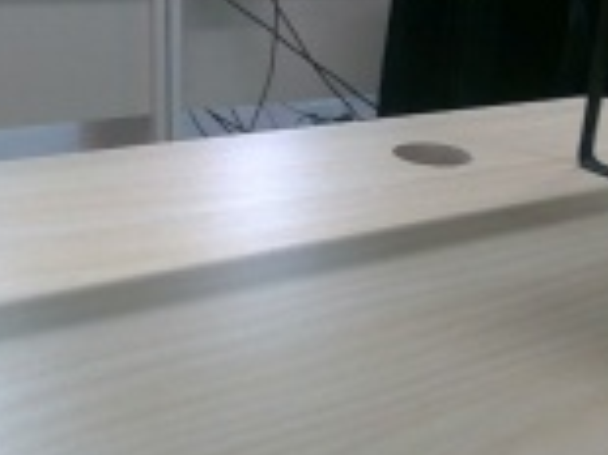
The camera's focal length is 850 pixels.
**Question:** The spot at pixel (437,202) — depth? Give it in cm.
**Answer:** ~46.0 cm

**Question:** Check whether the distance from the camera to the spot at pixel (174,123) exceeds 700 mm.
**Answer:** Yes

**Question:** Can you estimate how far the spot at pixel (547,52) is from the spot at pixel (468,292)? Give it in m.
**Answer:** ~1.264 m

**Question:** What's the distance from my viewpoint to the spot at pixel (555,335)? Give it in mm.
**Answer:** ~329 mm

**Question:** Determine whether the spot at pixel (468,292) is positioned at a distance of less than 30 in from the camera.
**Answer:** Yes

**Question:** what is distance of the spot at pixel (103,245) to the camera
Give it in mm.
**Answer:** ~379 mm

